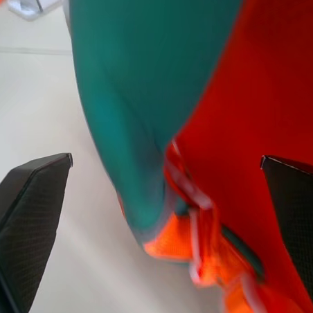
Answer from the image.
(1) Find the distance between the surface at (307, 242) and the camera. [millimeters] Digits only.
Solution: 77
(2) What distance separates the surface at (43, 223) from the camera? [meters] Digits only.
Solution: 0.078
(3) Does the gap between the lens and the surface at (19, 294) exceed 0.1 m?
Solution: No.
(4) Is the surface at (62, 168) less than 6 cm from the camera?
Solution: No.
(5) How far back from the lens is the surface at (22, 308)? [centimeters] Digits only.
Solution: 6.5
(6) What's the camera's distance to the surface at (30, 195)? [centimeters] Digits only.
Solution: 6.9
